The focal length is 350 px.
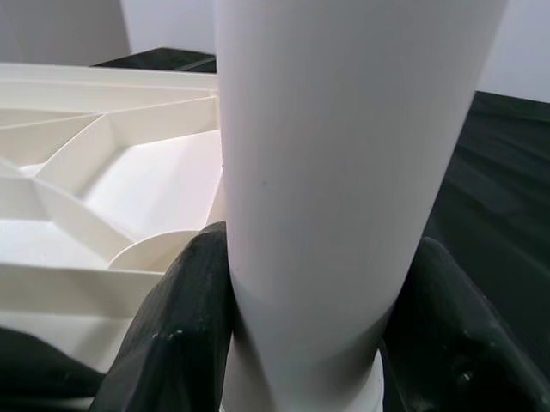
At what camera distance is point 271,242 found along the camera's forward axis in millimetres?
58

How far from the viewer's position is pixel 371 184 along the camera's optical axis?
0.053 metres

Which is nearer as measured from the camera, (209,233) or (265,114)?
(265,114)

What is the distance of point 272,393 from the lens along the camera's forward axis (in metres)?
0.072

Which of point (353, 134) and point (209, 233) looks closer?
point (353, 134)

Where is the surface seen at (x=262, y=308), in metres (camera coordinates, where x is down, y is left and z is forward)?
(0.020, 0.002, 0.064)

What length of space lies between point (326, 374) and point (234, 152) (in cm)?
4.8

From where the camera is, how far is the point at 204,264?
0.065 metres

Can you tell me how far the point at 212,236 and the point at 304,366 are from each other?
3.2 cm

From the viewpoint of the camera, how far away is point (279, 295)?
0.198 feet

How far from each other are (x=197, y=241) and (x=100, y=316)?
0.126 meters

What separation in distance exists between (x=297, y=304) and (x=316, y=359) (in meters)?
0.015

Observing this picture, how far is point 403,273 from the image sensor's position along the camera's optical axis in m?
0.063

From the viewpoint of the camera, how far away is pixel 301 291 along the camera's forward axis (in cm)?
5.8

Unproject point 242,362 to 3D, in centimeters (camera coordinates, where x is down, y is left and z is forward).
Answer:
(3.4, 0.7, 7.3)

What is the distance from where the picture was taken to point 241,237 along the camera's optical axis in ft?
0.200

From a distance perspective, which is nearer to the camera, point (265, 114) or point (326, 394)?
point (265, 114)

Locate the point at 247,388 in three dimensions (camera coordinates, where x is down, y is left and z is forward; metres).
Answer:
(0.041, 0.006, 0.075)

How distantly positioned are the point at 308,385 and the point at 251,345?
15 millimetres

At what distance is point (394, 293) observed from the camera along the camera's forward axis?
65 mm
